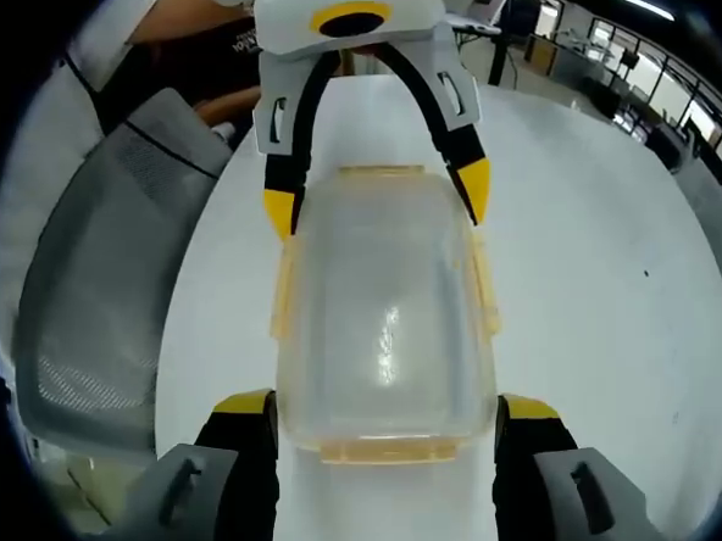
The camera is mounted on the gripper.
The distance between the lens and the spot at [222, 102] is 0.563 m.
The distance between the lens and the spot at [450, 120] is 0.113 m.
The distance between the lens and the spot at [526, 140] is 0.308 m.
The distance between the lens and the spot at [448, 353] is 0.123 m.
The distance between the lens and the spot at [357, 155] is 0.296 m.
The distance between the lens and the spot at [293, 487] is 0.138 m.
